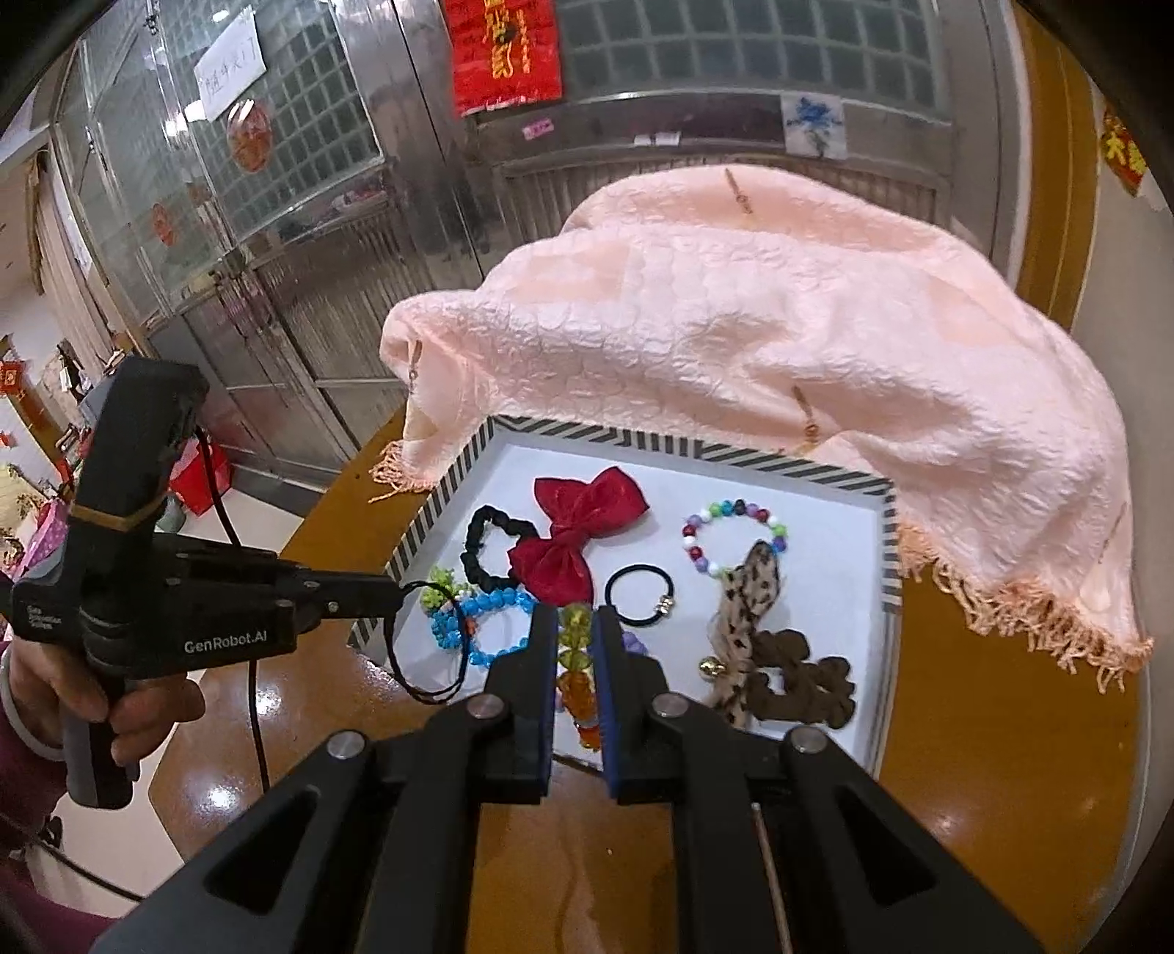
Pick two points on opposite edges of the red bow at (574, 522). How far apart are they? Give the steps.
Physical size ~ 10.1 cm
Edges: (533, 593), (606, 469)
Size in the image = sqrt((606 - 533)**2 + (593 - 469)**2) = 144 px
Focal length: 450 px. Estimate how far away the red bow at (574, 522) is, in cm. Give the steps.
Distance from the camera = focal length * physical size / size in the image = 450 * 10.1 / 144 = 31.6 cm
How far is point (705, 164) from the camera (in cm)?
41.9
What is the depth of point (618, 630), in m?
0.107
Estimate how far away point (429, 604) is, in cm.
29.6
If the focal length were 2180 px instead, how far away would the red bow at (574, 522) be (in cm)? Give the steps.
Distance from the camera = focal length * physical size / size in the image = 2180 * 10.1 / 144 = 152.9 cm
